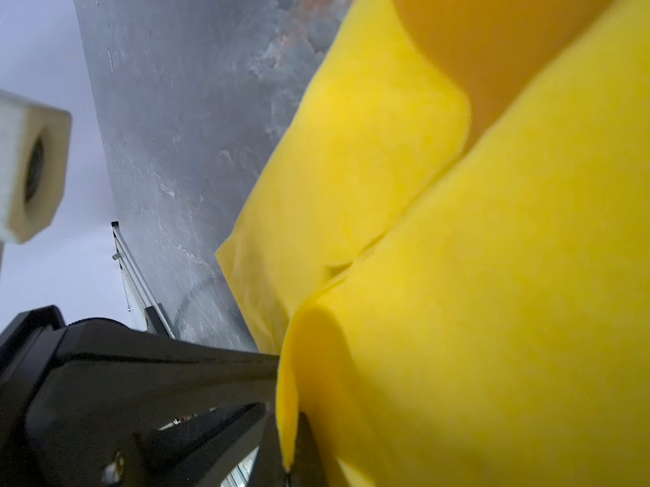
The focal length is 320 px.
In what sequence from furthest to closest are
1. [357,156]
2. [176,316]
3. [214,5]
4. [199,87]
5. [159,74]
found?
[176,316], [159,74], [199,87], [214,5], [357,156]

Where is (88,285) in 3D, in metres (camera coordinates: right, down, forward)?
(-0.431, 0.071, 0.540)

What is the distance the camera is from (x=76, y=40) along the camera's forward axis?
0.375 metres

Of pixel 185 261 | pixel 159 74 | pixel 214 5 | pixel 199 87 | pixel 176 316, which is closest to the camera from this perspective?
pixel 214 5

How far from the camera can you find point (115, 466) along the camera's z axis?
8.2cm

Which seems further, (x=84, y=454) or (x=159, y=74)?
(x=159, y=74)

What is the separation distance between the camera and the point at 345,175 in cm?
7.7

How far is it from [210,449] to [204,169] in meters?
0.114

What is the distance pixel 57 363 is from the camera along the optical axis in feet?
0.290

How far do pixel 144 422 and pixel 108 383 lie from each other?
0.047 feet

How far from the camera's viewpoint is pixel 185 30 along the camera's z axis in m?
0.138

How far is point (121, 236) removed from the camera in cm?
47.0

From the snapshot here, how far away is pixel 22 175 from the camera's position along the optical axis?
61 mm

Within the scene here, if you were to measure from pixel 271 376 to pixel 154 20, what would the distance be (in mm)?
181

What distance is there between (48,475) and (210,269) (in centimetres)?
11.8

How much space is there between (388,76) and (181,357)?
3.80 inches

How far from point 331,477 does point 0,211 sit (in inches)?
4.03

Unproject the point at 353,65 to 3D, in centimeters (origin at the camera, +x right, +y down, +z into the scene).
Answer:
(0.5, -3.5, 7.0)

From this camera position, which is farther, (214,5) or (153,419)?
(214,5)

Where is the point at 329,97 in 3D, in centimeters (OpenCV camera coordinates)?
(0.1, -3.2, 7.7)

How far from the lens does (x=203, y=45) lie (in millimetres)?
128

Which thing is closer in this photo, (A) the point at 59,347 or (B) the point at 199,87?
(A) the point at 59,347

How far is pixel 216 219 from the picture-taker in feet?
0.517
